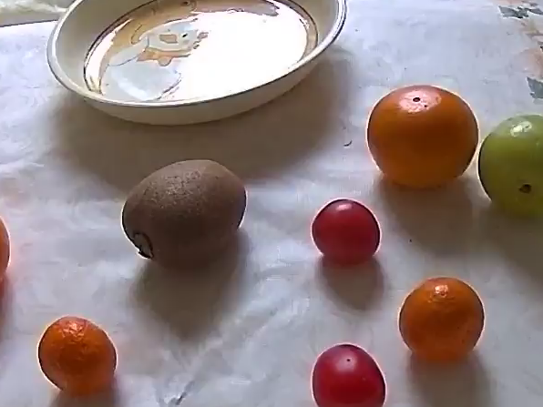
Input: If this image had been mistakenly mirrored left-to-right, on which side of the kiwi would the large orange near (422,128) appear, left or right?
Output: left
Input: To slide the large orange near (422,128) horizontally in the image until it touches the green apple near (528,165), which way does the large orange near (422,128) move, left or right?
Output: right
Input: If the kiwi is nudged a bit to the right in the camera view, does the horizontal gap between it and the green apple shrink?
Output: yes
